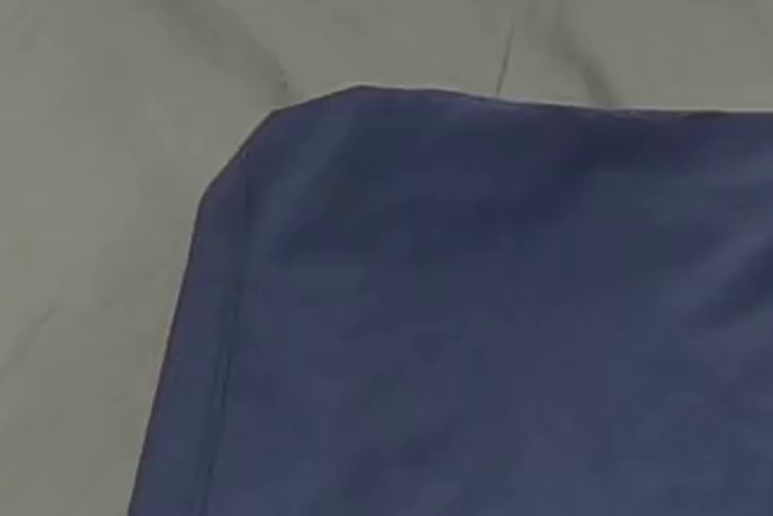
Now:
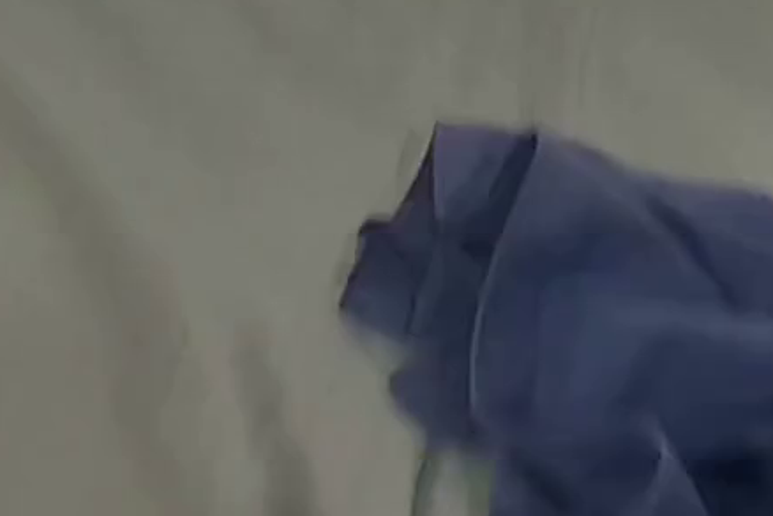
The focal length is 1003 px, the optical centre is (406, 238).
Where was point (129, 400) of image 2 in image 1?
[234, 125]
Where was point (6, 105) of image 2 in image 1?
out of view
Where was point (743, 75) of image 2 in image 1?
out of view
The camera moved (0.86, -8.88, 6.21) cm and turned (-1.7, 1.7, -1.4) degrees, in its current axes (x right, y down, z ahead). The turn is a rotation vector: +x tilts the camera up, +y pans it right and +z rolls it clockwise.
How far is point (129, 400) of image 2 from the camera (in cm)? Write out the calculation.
Same point in image 1: (234, 125)
Lens distortion: too large to triangulate
Depth ≈ 25.1 cm
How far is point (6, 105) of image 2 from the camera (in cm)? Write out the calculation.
Same point in image 1: out of view, so can't triangulate
Depth ≈ 33.3 cm
